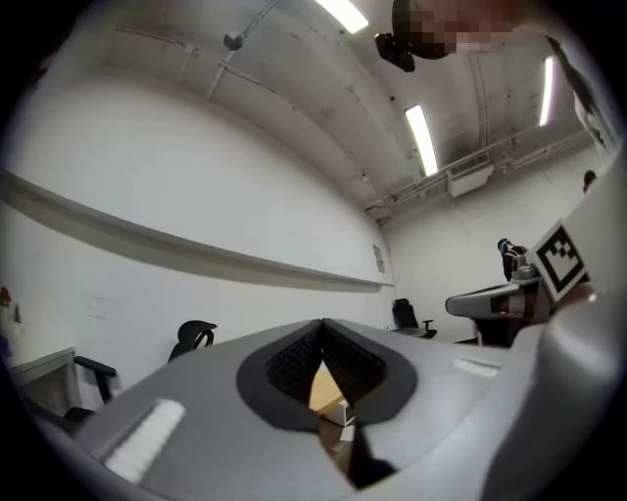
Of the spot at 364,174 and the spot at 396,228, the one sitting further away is the spot at 396,228.
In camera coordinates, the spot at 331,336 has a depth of ten centimetres.
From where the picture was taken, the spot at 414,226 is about three hundred five centimetres away.
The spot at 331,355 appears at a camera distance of nine centimetres.
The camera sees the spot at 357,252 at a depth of two hundred nine centimetres.
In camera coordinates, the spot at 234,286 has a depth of ninety-three centimetres.
